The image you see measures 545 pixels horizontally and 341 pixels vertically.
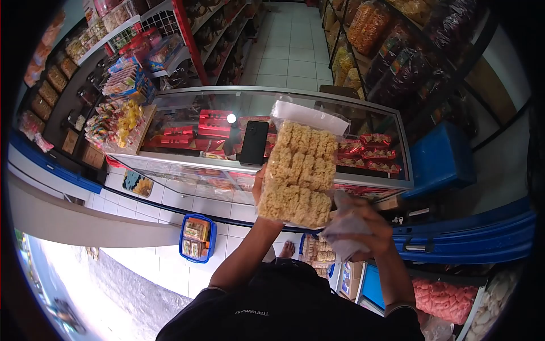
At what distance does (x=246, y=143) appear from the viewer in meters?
0.573

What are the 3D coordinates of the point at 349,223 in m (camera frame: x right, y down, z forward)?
(0.116, 0.083, 0.247)

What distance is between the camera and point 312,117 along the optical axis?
0.383 m

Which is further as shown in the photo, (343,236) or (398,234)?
(398,234)

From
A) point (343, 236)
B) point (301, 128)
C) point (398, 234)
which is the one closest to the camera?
point (343, 236)

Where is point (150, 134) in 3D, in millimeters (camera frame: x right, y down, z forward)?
(-657, -185, 731)

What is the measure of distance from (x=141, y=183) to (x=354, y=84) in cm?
267.6

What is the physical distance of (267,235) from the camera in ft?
1.215

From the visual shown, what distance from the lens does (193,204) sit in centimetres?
163.0

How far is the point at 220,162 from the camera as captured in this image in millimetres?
576

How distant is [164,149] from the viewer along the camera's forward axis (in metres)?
0.619

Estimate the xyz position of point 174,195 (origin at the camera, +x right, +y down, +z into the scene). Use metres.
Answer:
(-1.070, 0.277, 1.618)

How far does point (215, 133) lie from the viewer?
0.630m

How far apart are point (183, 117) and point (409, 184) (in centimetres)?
149.8

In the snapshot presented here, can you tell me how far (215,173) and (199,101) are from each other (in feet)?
2.243

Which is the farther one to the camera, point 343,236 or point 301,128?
point 301,128

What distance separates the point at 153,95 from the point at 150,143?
268 millimetres

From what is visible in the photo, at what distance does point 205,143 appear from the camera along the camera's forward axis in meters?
0.613

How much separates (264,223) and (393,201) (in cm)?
68.8

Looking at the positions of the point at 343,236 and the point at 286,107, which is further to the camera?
the point at 286,107

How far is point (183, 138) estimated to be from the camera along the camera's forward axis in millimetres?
599

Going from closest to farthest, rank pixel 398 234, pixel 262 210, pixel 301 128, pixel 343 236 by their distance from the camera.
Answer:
pixel 343 236, pixel 262 210, pixel 301 128, pixel 398 234

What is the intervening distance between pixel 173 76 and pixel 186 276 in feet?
6.072
